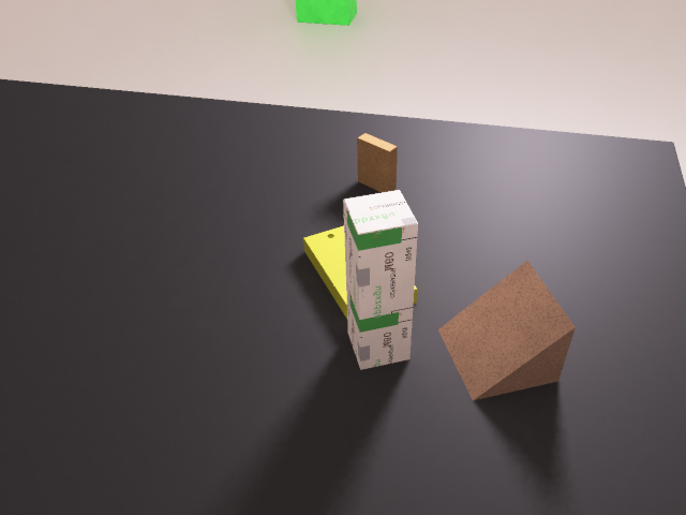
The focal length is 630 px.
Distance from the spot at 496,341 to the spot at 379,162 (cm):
36.7 centimetres
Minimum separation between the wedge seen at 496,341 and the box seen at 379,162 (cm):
28.6 centimetres
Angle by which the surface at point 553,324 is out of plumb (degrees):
49 degrees
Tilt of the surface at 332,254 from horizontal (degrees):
0 degrees
